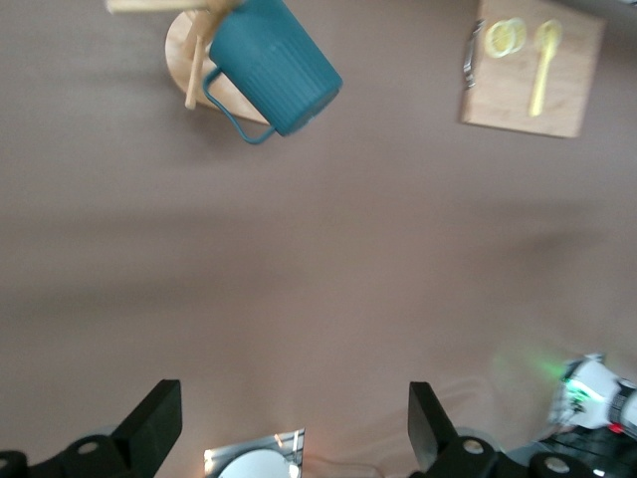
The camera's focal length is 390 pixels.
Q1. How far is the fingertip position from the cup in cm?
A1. 26.9 centimeters, roughly.

